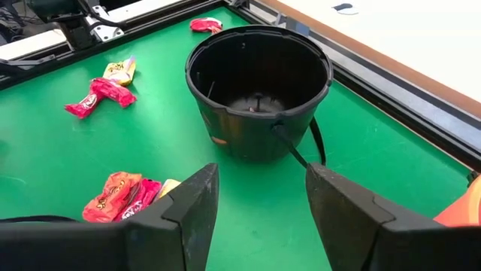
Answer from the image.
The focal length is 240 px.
aligned with the black bucket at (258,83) within 0.04 m? (Y/N)
Answer:
Y
Determine the axial distance between the fingertips and the black bucket. Use meters. Use a full sentence.
Answer:
Ignoring sideways offset, the black bucket is ahead of the fingertips along the gripper's pointing direction by 0.319 m.
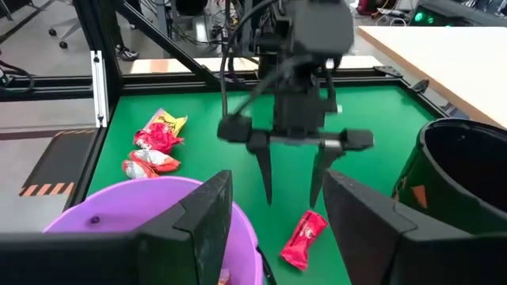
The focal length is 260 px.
Determine the axial distance between the fingertips and the red candy. Use meters. Use a full sentence.
Answer:
Ignoring sideways offset, the red candy is ahead of the fingertips along the gripper's pointing direction by 0.171 m.
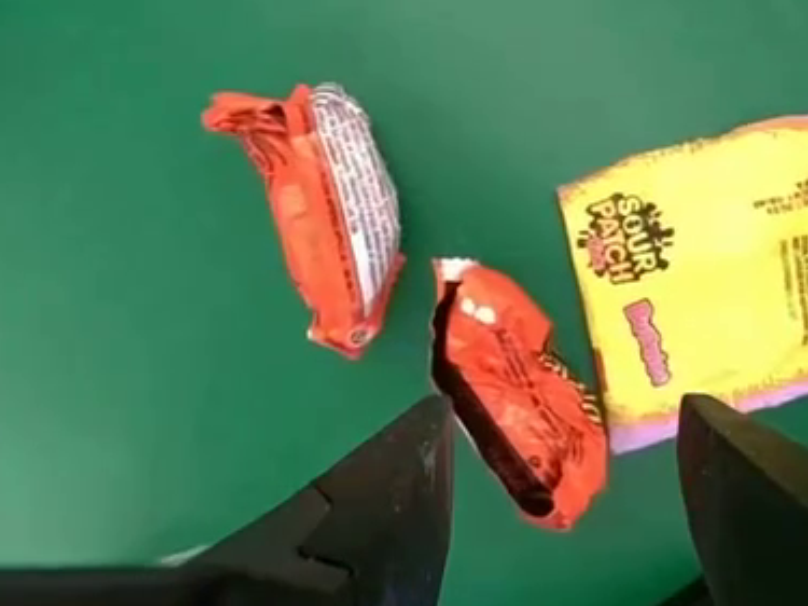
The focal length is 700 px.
Determine the axial distance between the fingertips and the yellow packet. Use meters. Use a full sentence.
Answer:
Ignoring sideways offset, the yellow packet is ahead of the fingertips along the gripper's pointing direction by 0.079 m.
